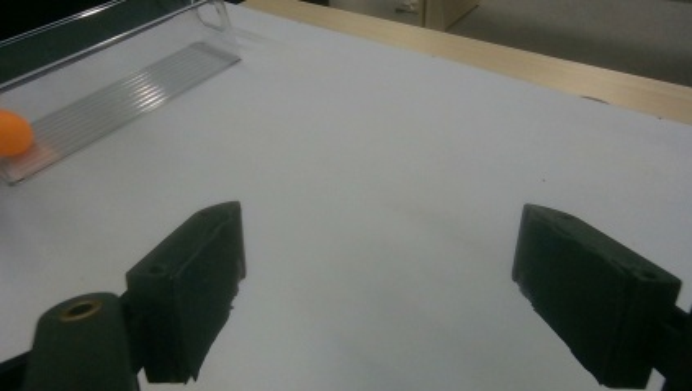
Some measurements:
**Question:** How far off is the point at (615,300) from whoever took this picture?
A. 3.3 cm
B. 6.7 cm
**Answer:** B

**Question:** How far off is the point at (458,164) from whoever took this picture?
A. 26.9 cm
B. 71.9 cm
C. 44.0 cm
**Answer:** A

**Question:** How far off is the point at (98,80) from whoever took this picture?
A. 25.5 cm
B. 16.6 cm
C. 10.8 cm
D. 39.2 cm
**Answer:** D

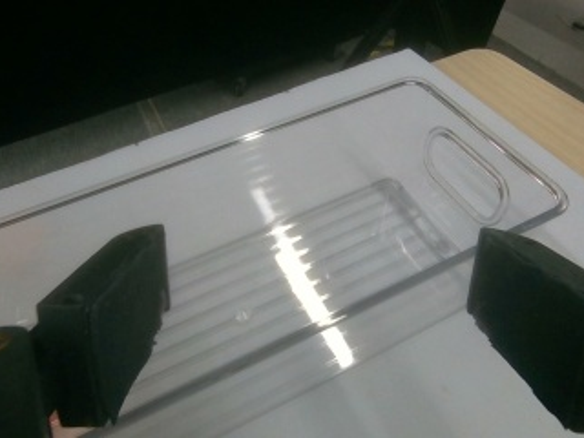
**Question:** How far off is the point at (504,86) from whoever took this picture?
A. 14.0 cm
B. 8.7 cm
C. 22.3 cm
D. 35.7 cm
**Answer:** D

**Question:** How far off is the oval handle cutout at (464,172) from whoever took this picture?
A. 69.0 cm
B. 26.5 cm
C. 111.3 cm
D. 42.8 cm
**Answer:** B

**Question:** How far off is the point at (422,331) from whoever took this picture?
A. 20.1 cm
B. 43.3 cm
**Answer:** A

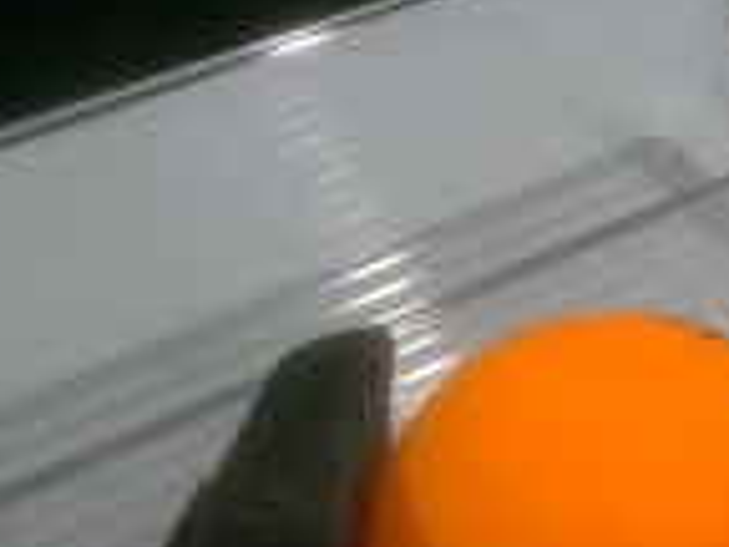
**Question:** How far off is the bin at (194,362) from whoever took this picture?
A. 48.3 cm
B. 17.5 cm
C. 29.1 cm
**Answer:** C

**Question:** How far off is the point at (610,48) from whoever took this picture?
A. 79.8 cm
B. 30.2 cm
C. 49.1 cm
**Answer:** B

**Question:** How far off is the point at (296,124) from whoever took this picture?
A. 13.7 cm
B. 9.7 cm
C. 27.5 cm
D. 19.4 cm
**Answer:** C

